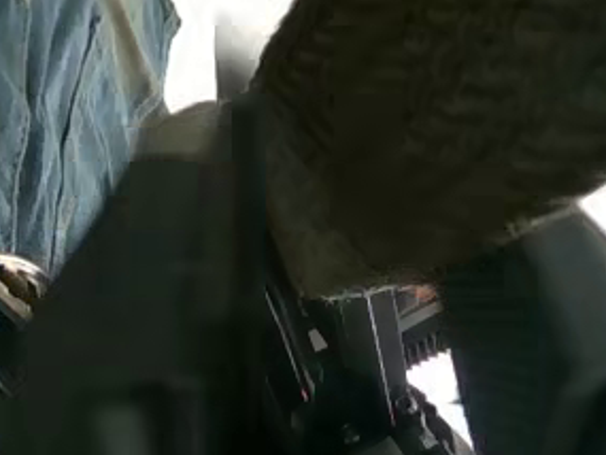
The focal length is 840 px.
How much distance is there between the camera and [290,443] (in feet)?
0.624

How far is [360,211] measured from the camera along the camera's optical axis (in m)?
0.076

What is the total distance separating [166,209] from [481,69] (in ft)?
0.093

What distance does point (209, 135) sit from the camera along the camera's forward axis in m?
0.079

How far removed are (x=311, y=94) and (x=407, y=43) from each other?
0.044 feet

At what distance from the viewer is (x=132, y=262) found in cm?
6.7

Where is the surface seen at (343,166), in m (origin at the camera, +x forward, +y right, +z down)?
(0.075, 0.003, -0.006)

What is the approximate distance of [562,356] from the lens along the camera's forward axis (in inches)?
2.55

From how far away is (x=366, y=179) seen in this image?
74 mm

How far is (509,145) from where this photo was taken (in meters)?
0.062

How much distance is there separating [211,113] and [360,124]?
0.018m

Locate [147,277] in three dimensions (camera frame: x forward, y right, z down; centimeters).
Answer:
(6.5, -1.2, 0.4)

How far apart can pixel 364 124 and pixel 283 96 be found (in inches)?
0.43

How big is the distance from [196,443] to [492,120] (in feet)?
0.105

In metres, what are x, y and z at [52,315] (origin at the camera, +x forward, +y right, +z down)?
(0.065, -0.020, 0.007)

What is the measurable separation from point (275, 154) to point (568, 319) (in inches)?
1.27

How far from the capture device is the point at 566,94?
5.8cm

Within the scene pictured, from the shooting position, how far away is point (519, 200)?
66mm
